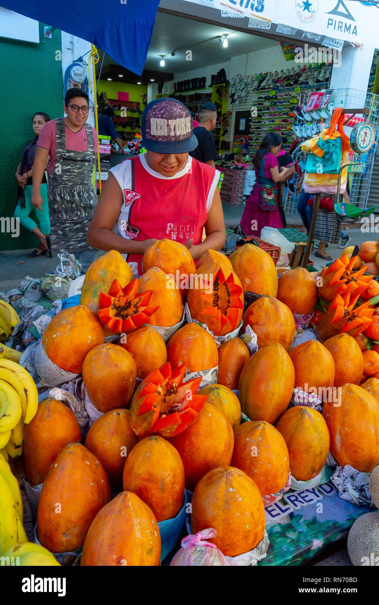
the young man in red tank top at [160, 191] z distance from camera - 1.73 m
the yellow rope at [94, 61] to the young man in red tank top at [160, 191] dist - 2.36 m
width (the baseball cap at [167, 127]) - 0.18 m
